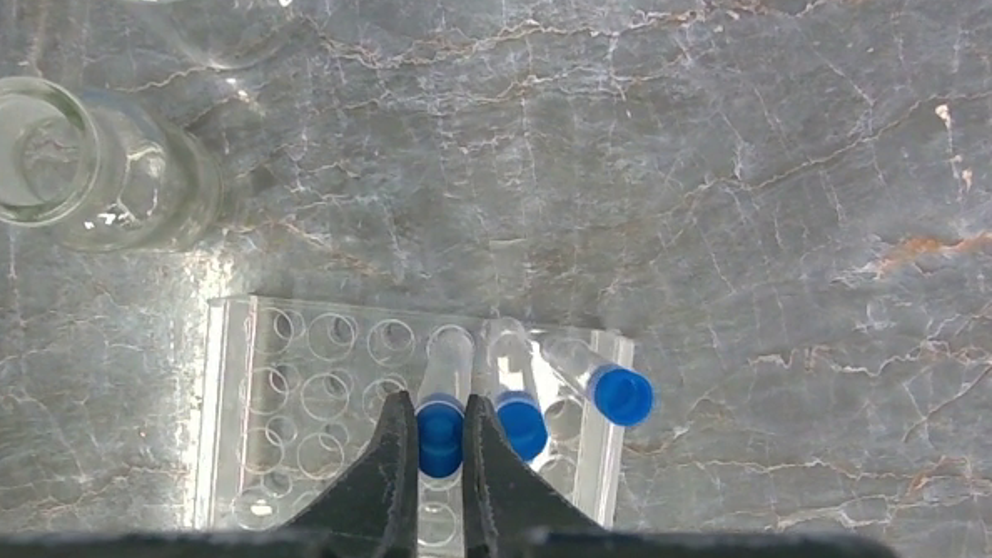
The blue cap at x=622, y=393 lies roughly 41 millimeters from the fingertips.
